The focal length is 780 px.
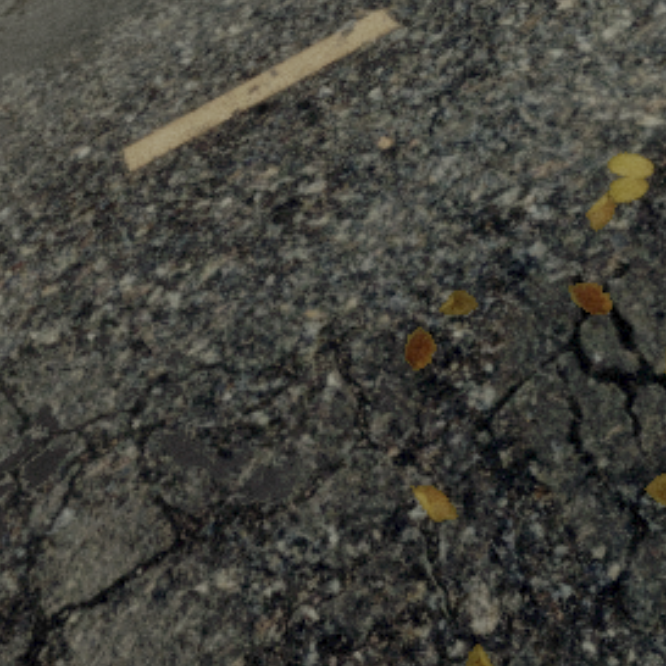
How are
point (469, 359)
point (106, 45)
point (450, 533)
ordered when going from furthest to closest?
point (106, 45) → point (469, 359) → point (450, 533)

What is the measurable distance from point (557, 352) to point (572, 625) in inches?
32.1

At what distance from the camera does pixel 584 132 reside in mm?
3117

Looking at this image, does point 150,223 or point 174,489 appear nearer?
point 174,489

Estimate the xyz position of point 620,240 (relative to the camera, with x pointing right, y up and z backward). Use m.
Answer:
(1.05, 0.36, -2.90)

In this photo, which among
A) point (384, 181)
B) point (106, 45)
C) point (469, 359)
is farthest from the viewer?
point (106, 45)

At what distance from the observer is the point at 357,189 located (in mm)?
3295

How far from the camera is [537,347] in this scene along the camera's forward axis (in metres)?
2.82

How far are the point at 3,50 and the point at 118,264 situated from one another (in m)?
2.09

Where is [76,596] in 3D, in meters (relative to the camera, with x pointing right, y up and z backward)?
(-0.88, -0.86, -2.89)

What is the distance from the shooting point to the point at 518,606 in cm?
255

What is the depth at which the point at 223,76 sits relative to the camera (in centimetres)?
383

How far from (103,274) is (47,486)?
905mm

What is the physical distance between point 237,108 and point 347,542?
6.76 feet

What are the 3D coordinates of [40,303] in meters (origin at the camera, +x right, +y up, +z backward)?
(-1.31, 0.15, -3.48)

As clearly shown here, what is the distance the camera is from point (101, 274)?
3.46 meters

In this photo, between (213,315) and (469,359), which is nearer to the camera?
(469,359)

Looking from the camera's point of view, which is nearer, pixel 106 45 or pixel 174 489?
pixel 174 489

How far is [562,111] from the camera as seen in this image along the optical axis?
10.5ft

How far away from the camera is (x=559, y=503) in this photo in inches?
103

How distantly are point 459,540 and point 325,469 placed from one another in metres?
0.49

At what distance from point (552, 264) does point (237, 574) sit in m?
1.53

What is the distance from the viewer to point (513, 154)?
3162 mm
